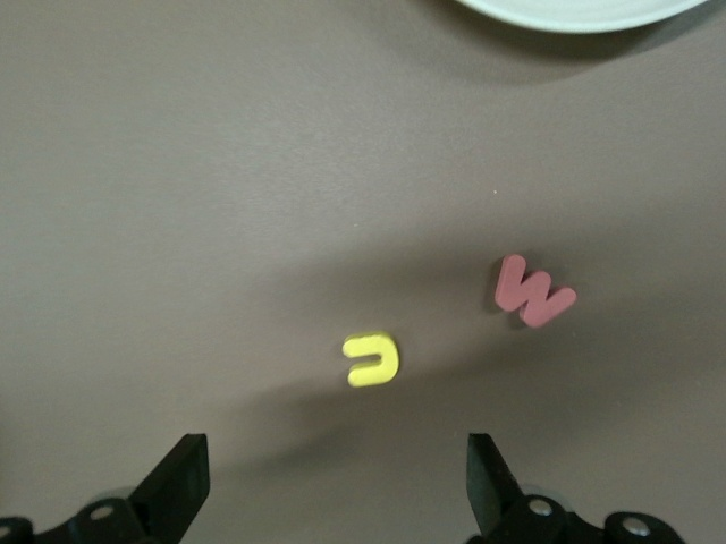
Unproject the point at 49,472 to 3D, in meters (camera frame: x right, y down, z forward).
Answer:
(-0.163, 0.100, 0.224)

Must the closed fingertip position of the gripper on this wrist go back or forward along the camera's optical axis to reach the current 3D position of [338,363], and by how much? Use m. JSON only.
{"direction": "forward", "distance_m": 0.046}

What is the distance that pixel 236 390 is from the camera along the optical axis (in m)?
0.214

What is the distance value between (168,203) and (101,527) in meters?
0.142

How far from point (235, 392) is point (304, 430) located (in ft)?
0.127

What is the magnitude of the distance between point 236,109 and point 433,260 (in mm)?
112

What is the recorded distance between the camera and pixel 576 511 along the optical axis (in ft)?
0.716

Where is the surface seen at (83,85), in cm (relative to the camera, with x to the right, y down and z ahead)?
(-12.7, -8.6, 19.5)

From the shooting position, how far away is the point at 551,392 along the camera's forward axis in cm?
21.0

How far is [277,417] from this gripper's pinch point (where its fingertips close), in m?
0.062

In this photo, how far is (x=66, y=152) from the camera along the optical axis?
7.87 inches

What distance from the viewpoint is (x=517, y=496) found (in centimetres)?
11.1

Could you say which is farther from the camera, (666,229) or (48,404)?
(48,404)

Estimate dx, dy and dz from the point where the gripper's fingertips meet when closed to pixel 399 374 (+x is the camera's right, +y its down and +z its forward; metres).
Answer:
(0.026, -0.015, 0.046)

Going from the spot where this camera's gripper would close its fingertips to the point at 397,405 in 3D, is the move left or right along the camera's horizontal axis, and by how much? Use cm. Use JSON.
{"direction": "right", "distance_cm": 2.5}

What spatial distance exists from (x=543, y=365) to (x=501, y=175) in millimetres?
92

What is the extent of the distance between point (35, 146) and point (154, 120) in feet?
0.189

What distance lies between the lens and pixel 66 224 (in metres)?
0.205

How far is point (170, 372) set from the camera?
0.214m

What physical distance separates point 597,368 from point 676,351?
0.037 meters

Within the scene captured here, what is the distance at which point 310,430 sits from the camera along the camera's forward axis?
21.6 cm

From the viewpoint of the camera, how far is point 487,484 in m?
0.122

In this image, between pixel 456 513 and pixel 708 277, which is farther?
pixel 456 513

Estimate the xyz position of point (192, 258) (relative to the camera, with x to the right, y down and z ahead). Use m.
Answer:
(-0.082, -0.008, 0.205)

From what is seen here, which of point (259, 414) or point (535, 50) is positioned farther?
point (259, 414)
